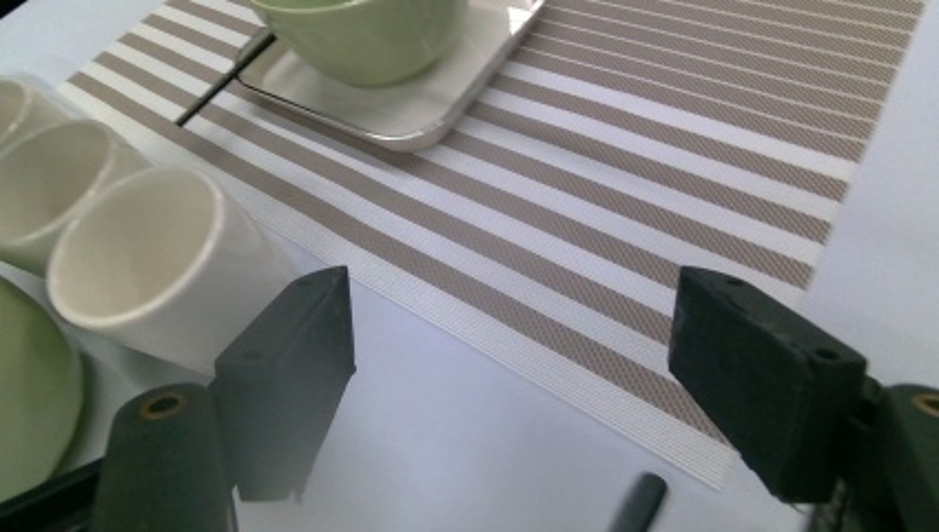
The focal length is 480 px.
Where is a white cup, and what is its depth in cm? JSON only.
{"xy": [160, 220], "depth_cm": 18.4}
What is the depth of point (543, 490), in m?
0.165
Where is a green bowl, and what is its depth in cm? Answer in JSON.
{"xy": [40, 362], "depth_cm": 17.7}
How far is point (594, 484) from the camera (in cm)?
16.3
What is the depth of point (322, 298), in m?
0.086
